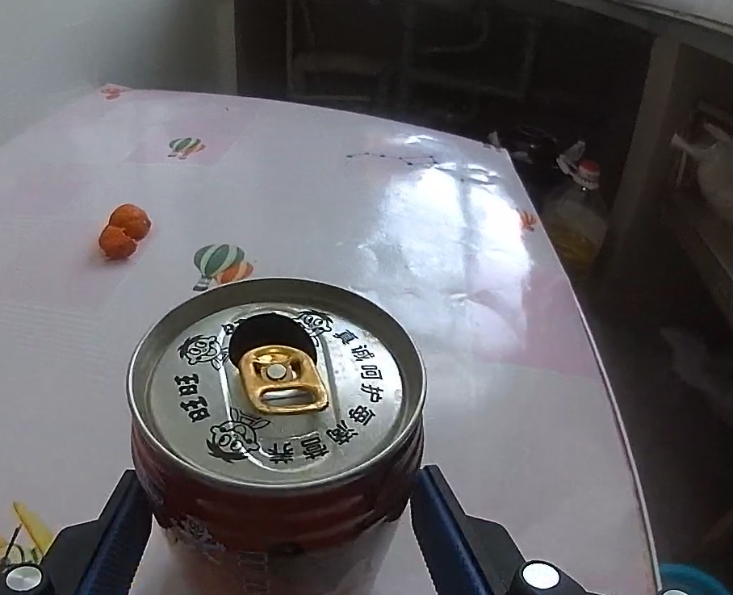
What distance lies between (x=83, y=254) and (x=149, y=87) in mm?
426

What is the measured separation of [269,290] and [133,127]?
0.426 m

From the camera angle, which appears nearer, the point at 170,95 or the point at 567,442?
the point at 567,442

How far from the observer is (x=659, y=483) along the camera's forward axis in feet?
2.305

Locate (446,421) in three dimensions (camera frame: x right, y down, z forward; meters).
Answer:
(0.033, 0.048, 0.192)

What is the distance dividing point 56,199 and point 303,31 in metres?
0.977

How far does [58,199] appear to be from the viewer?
0.320 meters

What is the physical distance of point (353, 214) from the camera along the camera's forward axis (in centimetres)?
32.5

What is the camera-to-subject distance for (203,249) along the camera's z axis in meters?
0.274

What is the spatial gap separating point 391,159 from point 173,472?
14.63 inches

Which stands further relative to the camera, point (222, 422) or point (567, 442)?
point (567, 442)

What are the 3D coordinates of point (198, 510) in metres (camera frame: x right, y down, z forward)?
(-0.031, 0.040, 0.084)

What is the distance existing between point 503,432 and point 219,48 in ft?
2.622

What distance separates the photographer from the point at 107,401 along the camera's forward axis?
0.178 m

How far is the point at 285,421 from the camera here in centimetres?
9.4

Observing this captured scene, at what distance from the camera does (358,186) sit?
1.192 feet

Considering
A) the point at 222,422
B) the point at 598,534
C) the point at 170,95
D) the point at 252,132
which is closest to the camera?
the point at 222,422

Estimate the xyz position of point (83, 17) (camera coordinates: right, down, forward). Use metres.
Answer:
(-0.287, -0.320, 0.413)

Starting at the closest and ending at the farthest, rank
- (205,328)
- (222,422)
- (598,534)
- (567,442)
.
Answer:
1. (222,422)
2. (205,328)
3. (598,534)
4. (567,442)

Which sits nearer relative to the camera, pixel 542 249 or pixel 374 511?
pixel 374 511

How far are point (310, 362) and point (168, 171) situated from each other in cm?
31.6

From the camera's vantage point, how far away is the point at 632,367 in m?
0.930

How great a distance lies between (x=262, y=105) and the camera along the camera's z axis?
533 mm
